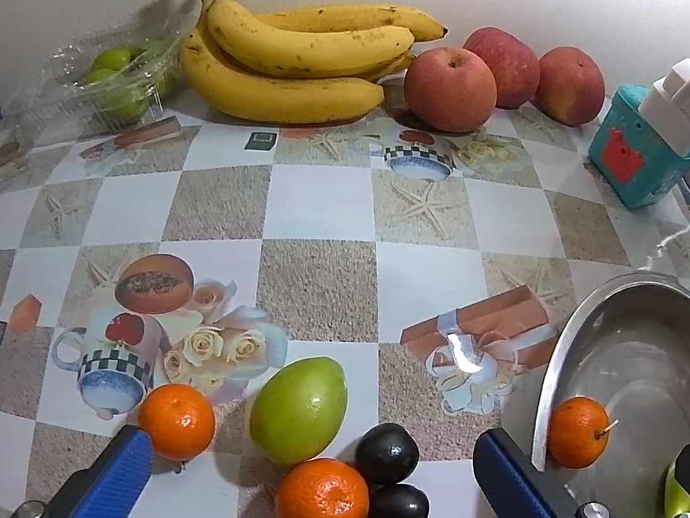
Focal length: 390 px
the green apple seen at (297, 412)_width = 5.0 cm.
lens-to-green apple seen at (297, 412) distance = 15.6 cm.
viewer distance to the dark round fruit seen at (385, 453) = 15.9 cm.
